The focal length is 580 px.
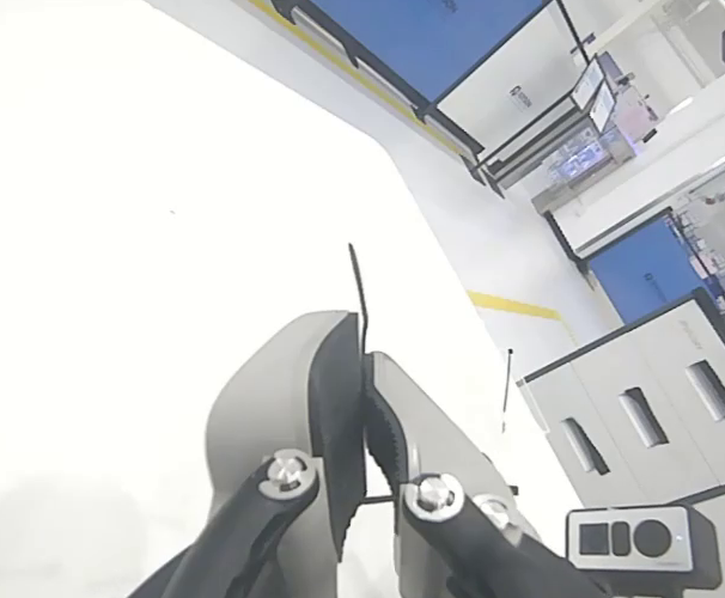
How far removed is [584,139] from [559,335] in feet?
5.412

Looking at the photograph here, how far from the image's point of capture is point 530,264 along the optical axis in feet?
11.570

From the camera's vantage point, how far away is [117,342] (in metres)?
0.253

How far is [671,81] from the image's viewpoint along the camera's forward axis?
4.240 meters

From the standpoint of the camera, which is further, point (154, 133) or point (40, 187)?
point (154, 133)

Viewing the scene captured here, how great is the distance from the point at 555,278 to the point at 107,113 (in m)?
3.719

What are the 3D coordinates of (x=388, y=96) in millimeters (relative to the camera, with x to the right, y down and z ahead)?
(151, -1156, 3254)

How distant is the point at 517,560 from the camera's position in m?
0.075

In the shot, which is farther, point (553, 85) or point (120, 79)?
point (553, 85)

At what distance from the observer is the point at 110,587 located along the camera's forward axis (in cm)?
18.9

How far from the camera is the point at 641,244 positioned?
3.943m

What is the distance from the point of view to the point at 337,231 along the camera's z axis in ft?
1.640

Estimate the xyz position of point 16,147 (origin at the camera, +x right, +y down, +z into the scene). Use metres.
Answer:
(-0.169, -0.073, 0.272)

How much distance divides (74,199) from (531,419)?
1.488ft

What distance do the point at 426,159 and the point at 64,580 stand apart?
3155mm

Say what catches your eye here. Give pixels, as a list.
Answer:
- thin black zip tie (358, 286)

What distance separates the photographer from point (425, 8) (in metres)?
2.840
